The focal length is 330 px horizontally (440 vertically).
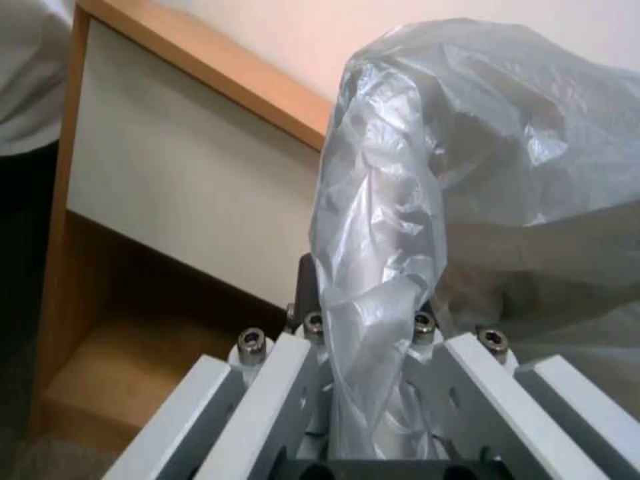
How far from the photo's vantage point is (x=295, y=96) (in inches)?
15.50

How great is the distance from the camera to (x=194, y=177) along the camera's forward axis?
313 millimetres

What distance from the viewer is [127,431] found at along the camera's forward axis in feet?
1.399

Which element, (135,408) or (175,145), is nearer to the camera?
(175,145)

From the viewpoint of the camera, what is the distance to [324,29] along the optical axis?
584 mm

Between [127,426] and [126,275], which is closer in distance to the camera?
[127,426]

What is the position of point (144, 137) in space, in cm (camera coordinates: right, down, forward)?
(-16.4, -7.2, 29.8)

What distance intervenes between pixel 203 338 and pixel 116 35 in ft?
1.369

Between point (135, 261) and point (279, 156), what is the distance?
422 mm

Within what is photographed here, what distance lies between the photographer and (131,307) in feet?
1.837

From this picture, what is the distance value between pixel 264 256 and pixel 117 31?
0.197 meters

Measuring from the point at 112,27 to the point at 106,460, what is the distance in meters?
0.406

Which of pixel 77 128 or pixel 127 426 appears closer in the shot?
pixel 77 128

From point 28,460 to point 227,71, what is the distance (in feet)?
1.466

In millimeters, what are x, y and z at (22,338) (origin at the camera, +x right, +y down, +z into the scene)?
(-451, 110, 483)

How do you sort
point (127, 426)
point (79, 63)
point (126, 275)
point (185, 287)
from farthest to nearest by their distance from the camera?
1. point (185, 287)
2. point (126, 275)
3. point (127, 426)
4. point (79, 63)

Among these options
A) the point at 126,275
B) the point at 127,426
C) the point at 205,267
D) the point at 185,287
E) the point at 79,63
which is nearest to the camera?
the point at 79,63

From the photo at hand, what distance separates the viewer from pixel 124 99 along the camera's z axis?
0.287 metres

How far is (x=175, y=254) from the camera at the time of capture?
33.7 centimetres

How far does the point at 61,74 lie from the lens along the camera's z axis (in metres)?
0.365

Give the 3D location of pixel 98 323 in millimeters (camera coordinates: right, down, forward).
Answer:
(-348, 96, 501)

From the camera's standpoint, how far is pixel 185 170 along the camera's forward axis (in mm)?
310

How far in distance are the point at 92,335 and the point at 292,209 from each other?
37.7 centimetres
